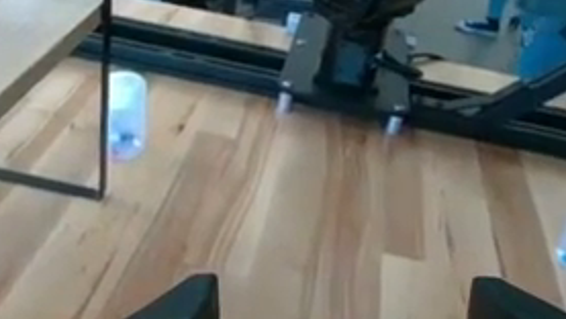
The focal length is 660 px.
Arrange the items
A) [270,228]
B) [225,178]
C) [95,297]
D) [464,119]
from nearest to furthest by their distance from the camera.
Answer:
[95,297] < [270,228] < [225,178] < [464,119]

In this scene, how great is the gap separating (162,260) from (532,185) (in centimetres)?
33.9

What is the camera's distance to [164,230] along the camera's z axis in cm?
45.5

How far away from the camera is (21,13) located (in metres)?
0.37

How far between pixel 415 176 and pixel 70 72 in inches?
12.94

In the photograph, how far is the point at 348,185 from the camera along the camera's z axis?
53.7cm

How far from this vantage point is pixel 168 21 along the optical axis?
732 mm

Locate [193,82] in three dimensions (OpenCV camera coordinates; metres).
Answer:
(-0.086, -0.073, 0.644)

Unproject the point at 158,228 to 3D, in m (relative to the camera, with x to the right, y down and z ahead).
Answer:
(-0.085, 0.047, 0.456)

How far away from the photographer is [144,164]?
0.52 meters

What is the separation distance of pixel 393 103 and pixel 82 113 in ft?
0.91

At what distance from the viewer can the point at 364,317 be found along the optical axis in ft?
1.36

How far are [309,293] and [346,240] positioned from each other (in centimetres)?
6.5

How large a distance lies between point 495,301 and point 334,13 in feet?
1.76

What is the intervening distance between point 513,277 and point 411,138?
7.45 inches

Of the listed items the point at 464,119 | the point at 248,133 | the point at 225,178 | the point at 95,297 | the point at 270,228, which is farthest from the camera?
the point at 464,119

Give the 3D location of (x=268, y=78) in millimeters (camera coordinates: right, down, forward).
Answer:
(-13, -77, 640)

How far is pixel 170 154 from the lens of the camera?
53.5 centimetres

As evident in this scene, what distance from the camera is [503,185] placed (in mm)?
574

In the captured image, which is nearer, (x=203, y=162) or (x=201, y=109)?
(x=203, y=162)

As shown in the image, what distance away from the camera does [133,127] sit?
0.52 meters

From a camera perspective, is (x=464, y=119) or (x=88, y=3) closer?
(x=88, y=3)

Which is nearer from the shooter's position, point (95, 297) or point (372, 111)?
point (95, 297)
